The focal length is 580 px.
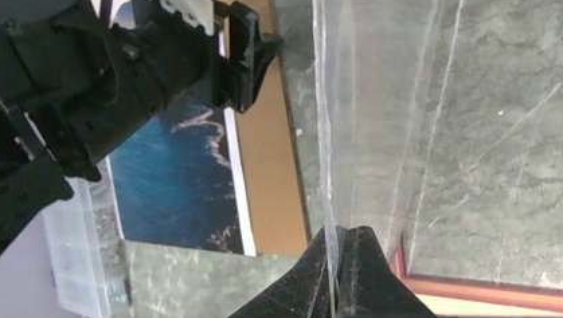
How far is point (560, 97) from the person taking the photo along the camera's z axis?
35.1 centimetres

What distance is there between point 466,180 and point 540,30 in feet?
0.390

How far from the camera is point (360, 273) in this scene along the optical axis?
0.103 metres

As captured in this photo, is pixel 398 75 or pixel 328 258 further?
pixel 398 75

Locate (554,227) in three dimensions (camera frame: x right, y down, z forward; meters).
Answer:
(0.182, 0.046, 0.367)

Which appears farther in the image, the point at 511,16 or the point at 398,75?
the point at 398,75

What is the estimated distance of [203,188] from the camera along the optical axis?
65.6cm

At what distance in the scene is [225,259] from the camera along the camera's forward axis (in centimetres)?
65.7

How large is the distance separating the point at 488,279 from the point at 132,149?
1.609 feet

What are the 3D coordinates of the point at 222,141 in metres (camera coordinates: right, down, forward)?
(-0.058, -0.018, 0.617)

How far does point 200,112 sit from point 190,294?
23.1cm

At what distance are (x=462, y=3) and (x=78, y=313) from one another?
69.9 cm

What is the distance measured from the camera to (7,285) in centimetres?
89.2

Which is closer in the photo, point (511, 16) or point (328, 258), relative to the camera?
point (328, 258)

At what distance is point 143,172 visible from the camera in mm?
747

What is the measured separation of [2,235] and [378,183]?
269 mm

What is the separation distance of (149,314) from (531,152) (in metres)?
0.590

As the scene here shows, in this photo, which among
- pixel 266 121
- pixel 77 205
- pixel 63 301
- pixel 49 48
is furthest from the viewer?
pixel 63 301

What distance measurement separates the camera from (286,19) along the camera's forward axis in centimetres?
52.3

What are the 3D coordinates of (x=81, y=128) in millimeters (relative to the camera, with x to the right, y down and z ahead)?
(-121, -19, 383)

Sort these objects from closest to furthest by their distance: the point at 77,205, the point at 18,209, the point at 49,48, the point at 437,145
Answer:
the point at 49,48, the point at 18,209, the point at 437,145, the point at 77,205

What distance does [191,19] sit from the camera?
16.34 inches

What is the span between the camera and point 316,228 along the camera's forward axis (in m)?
0.537
